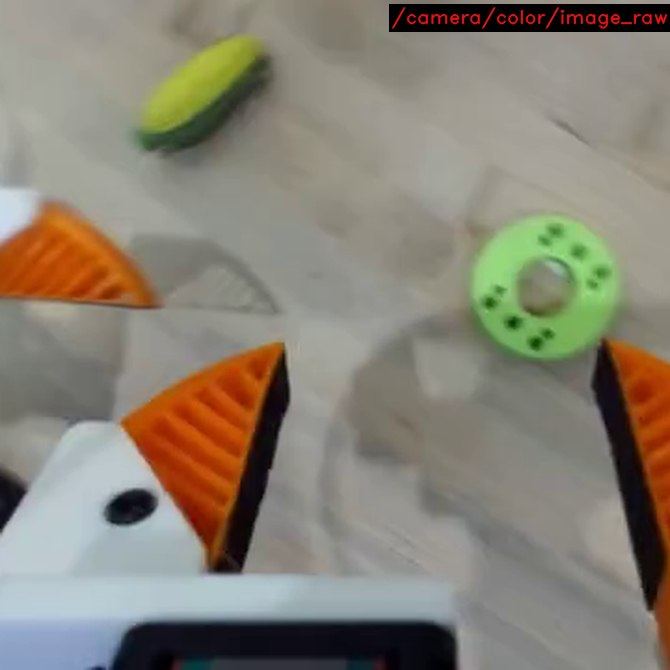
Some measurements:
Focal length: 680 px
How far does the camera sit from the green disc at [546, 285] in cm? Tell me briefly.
Around 42.7 cm.
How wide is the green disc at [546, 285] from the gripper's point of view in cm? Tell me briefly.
Roughly 8.9 cm.
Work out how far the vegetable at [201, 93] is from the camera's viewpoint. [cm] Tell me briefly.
Approximately 40.3 cm.
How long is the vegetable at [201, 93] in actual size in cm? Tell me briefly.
Maybe 9.4 cm.
